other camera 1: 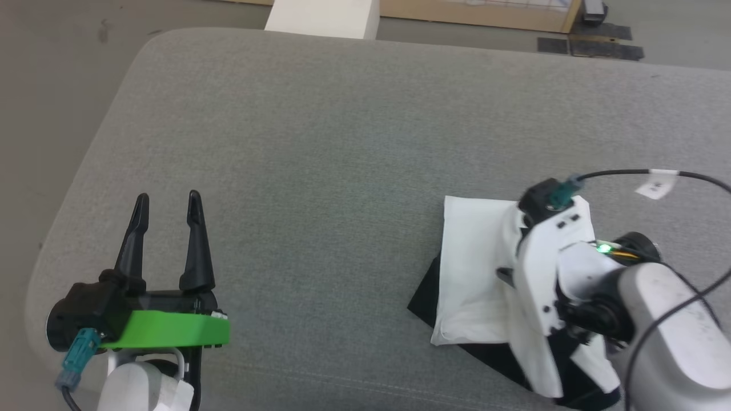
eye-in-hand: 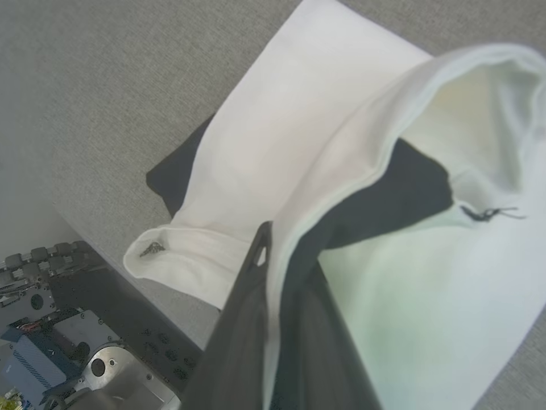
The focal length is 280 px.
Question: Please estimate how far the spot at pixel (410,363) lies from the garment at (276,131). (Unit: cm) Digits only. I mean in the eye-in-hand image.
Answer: 14.4

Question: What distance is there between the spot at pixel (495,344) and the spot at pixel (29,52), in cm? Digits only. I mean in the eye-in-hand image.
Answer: 36.3

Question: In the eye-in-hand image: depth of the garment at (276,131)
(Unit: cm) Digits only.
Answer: 15.9

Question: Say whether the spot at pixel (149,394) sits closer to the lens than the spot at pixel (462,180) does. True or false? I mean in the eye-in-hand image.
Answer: false

